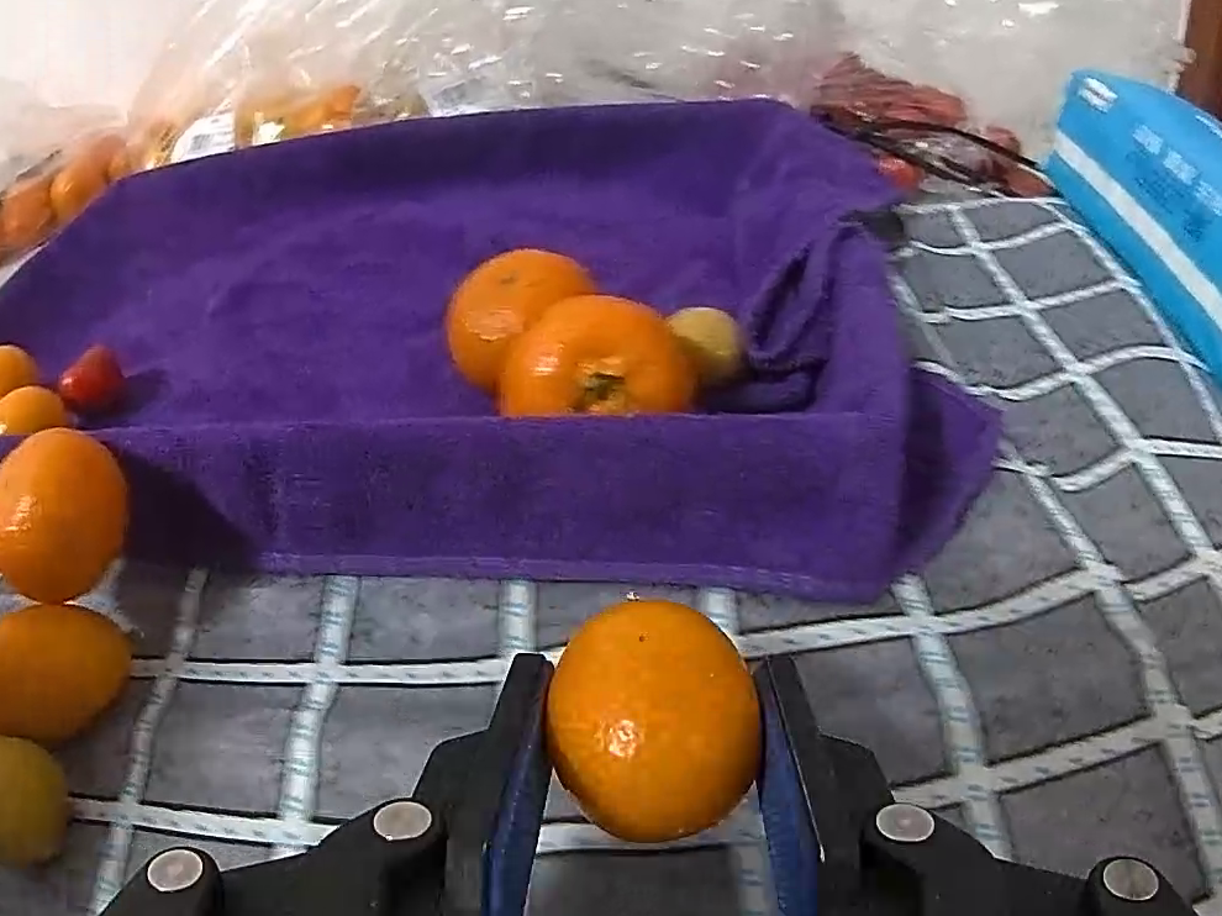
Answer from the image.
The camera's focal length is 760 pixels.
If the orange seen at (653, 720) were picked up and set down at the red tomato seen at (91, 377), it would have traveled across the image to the left.
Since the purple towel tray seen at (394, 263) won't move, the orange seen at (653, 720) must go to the left in the image to meet it.
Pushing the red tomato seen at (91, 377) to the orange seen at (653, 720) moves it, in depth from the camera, closer
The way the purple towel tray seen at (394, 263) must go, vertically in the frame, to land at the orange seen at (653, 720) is down.
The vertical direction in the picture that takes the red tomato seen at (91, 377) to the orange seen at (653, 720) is down.
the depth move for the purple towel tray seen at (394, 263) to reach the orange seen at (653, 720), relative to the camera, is closer
